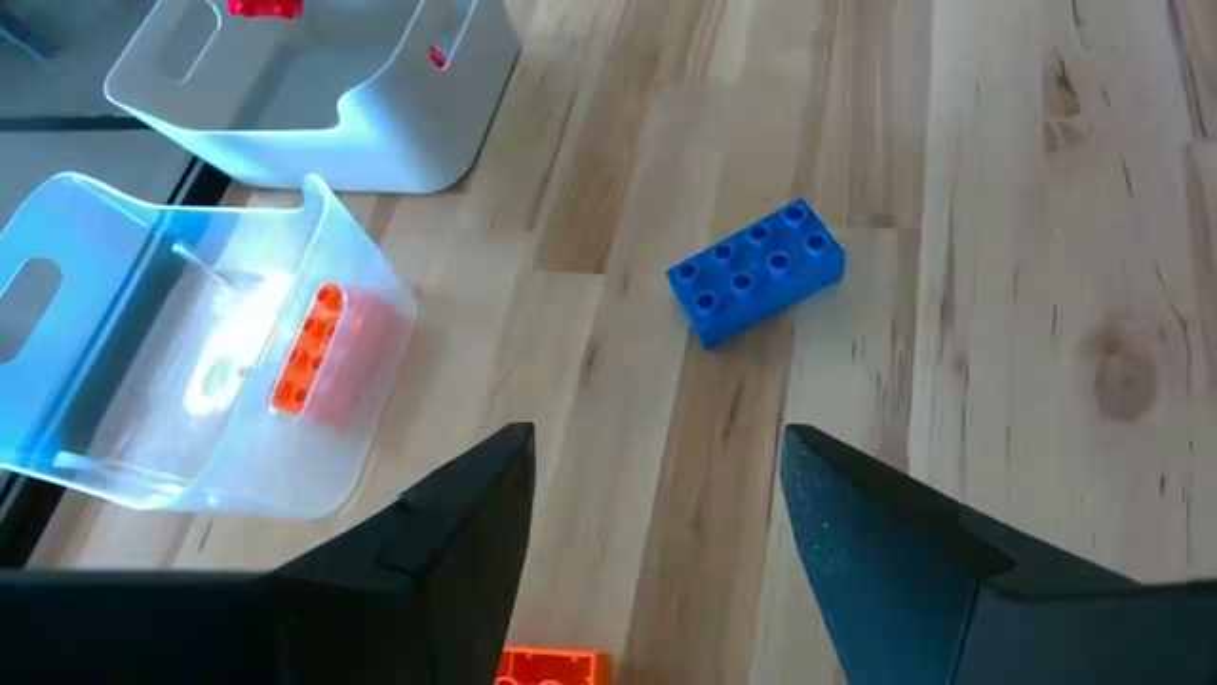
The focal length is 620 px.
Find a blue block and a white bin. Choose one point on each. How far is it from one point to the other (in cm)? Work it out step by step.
Blue block: at (780, 259), depth ≈ 24.1 cm
White bin: at (307, 96), depth ≈ 40.0 cm
Gap in the image plane ≈ 29.5 cm
Depth gap = 40.0 − 24.1 = 15.9 cm
Total distance = √(gap in the image plane² + depth gap²) = √(29.5² + 15.9²) = 33.5 cm
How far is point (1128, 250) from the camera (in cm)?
22.4
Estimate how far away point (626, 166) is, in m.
0.309
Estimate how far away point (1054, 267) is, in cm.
22.9
